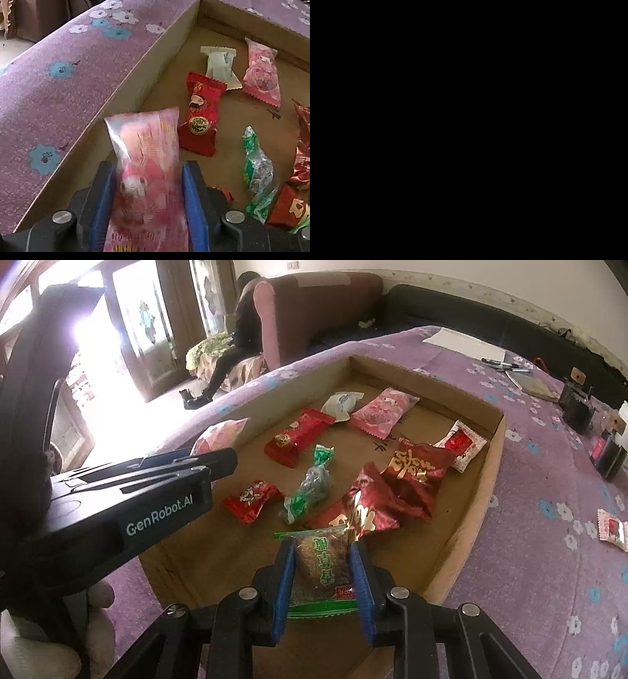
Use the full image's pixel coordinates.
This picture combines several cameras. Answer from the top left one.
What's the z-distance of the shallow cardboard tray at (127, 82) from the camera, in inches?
6.3 in
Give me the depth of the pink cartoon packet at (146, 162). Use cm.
11.3 cm
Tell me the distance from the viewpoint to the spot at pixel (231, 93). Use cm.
21.2 cm
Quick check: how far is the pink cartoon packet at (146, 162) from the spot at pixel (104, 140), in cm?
4.6 cm
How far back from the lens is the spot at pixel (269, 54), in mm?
234 mm
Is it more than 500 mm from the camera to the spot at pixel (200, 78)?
No
